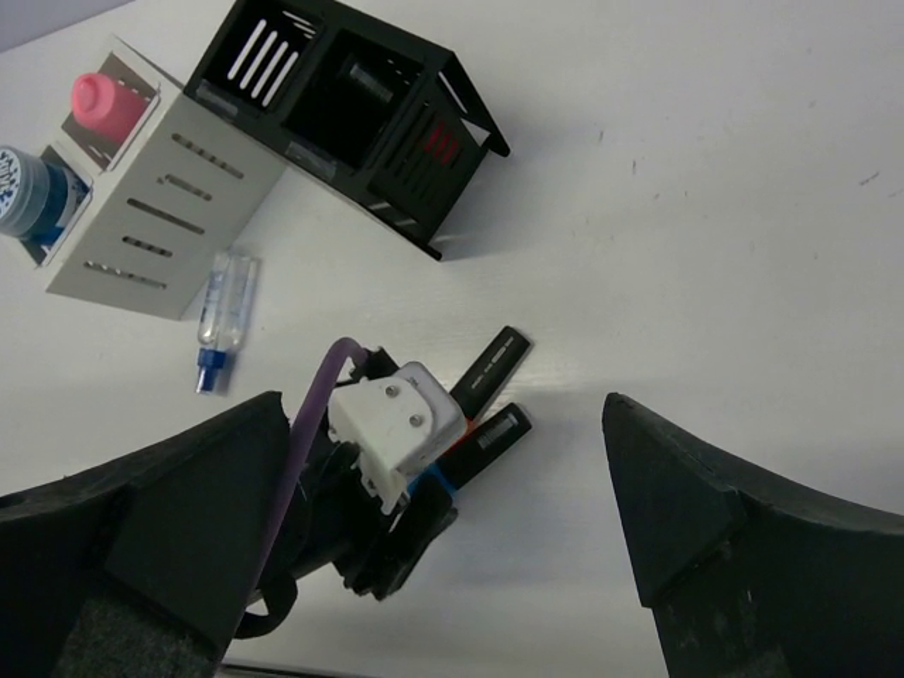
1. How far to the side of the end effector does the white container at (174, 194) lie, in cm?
23.4 left
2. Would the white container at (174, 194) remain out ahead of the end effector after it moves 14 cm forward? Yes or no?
Yes.
